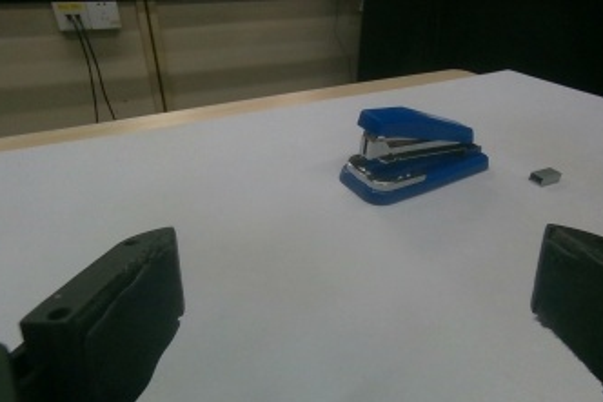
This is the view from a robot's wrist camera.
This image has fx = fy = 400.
teleop here, will the blue stapler fit between the pads at 100 millimetres open? (yes/no)
Yes
I'm curious how long the blue stapler is. I need it in mm. Leave out the unit.
113
please estimate depth for the blue stapler
I need it in mm. Leave out the unit.
316
